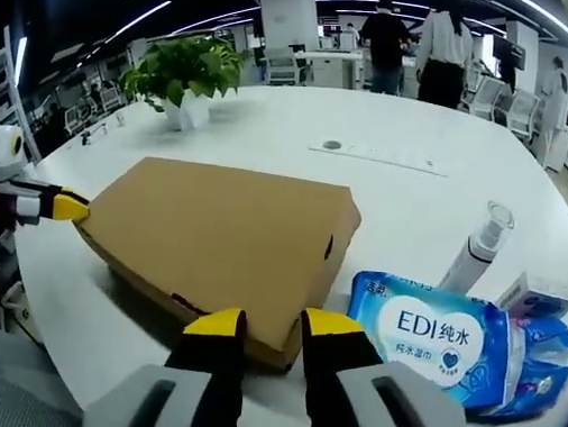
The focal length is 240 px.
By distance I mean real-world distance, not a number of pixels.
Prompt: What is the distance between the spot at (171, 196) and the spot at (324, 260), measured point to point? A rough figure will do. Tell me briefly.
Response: approx 0.15 meters

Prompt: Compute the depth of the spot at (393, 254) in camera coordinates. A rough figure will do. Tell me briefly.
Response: 0.26 meters, roughly.

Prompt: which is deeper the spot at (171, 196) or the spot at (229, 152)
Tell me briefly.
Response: That's the spot at (229, 152).

